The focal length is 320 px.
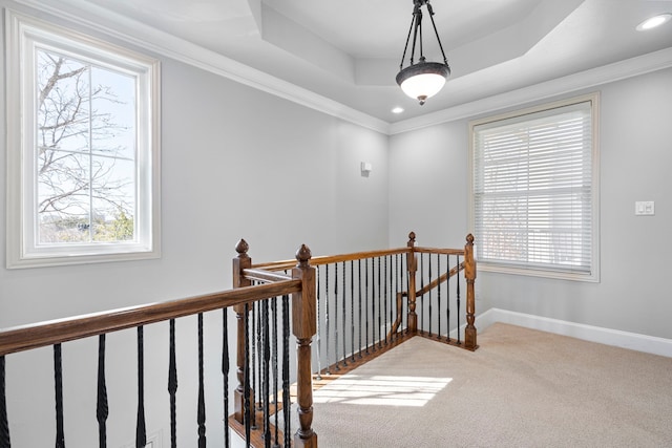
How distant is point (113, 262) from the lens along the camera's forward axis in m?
2.26

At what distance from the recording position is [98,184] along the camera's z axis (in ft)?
7.50

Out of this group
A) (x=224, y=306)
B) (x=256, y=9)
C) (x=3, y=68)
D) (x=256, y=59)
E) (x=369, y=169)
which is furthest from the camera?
(x=369, y=169)

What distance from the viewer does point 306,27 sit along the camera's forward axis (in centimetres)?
287

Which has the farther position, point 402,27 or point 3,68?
point 402,27

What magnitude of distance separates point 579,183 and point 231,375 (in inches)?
148

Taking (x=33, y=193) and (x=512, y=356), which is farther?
(x=512, y=356)

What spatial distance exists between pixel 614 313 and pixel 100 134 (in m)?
4.58

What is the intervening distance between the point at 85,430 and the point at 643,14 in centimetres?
477

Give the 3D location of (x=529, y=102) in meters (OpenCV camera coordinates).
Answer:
(2.11, -1.32, 3.48)

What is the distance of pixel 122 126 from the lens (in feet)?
7.80

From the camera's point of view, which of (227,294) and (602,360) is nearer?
(227,294)

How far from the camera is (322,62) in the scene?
10.0ft

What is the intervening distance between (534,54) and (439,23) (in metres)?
0.86

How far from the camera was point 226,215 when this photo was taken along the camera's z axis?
2.90m

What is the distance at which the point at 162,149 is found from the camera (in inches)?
98.2

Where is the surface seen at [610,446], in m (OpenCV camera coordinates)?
(1.44, 1.17, 1.68)

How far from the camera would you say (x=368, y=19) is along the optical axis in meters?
2.75

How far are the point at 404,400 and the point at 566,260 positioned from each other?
237cm

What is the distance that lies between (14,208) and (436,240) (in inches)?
158

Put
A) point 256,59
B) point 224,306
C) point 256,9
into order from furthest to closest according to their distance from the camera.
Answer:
point 256,59 > point 256,9 > point 224,306

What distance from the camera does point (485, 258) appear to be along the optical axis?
3.85 m

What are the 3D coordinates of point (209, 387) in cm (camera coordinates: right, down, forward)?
(-110, 143, 279)
